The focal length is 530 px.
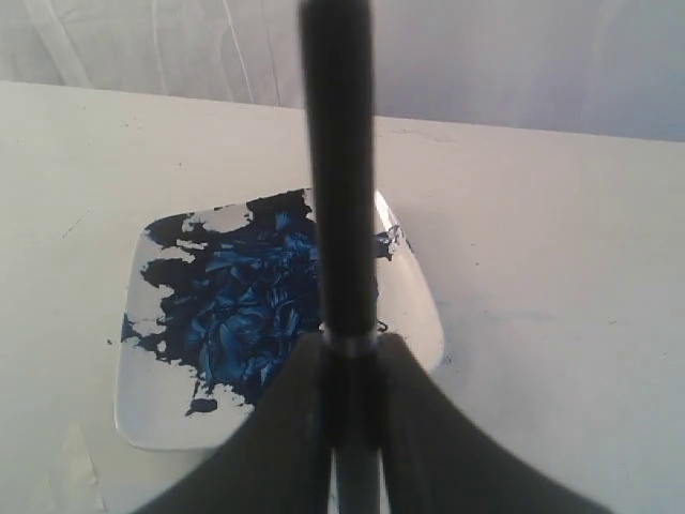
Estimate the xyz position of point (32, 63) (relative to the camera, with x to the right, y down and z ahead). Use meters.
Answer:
(-0.551, -0.303, 0.950)

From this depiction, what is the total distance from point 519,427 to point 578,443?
36 mm

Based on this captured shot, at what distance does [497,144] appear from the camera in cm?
61.0

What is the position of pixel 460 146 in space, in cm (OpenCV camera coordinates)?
(13.9, -10.2, 61.4)

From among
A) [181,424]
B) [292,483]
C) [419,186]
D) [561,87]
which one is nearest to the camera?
[292,483]

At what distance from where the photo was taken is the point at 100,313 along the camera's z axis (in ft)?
1.54

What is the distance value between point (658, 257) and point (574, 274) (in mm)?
75

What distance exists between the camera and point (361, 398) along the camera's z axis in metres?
0.10

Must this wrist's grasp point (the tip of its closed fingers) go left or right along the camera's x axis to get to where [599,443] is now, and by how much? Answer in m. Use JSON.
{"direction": "right", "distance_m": 0.164}

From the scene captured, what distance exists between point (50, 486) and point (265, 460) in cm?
36.7

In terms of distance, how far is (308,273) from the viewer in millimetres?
474

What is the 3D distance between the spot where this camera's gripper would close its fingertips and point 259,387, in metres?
0.29

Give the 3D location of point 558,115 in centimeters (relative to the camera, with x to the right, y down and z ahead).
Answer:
(26.6, -14.5, 65.2)

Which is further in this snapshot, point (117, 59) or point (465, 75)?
point (117, 59)

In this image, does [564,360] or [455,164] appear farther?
[455,164]

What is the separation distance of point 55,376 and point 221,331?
5.25 inches

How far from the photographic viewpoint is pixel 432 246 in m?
0.49

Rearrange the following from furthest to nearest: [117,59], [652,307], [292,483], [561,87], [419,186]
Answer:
[117,59], [561,87], [419,186], [652,307], [292,483]

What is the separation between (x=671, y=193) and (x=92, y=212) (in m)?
0.60

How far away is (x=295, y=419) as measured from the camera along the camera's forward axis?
0.08 m

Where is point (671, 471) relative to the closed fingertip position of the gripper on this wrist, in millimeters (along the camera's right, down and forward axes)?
(200, 111, 203)

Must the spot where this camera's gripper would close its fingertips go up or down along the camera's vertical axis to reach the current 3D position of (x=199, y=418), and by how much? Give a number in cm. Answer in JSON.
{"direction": "down", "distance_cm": 9.8}

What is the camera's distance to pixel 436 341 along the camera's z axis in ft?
1.27

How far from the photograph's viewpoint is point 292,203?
544 millimetres

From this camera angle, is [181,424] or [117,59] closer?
[181,424]

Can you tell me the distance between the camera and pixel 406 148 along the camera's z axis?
0.62 m

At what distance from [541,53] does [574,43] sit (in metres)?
0.04
